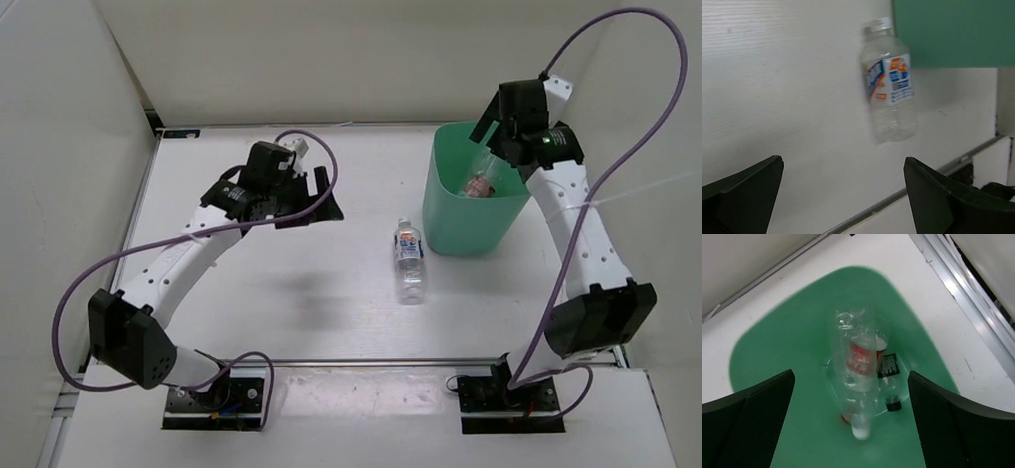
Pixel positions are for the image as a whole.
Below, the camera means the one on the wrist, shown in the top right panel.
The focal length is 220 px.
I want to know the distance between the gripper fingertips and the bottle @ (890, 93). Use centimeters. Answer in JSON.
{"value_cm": 21.9}
